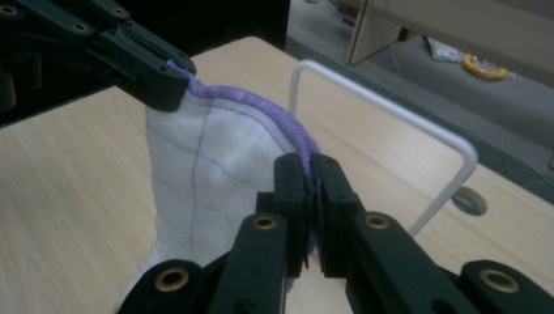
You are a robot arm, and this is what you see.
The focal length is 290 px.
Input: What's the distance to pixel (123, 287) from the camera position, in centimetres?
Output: 28.8cm.
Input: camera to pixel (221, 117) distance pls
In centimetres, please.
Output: 12.1cm.
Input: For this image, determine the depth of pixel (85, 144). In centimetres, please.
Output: 40.6cm.
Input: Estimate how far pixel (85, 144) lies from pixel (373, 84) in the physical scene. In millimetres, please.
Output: 1585mm.
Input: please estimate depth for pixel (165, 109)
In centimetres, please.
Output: 12.7cm.
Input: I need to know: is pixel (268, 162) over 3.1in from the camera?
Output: Yep.
